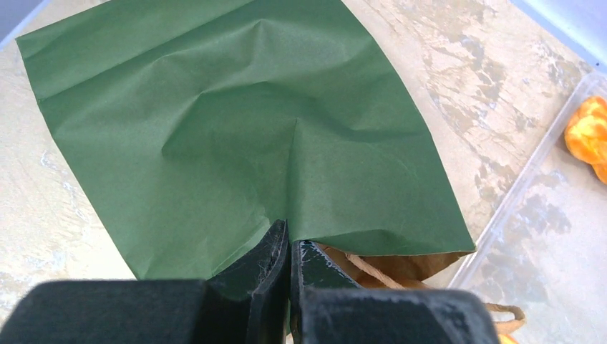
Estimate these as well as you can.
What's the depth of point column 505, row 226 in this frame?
0.342 meters
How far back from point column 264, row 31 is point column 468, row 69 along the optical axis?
0.081 meters
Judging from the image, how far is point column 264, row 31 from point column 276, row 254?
0.235 meters
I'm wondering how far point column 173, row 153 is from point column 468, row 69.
0.334 meters
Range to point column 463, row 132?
0.348 meters
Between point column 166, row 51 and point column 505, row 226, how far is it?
0.393 meters
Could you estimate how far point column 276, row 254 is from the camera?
0.100 meters
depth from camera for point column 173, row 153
0.271 meters
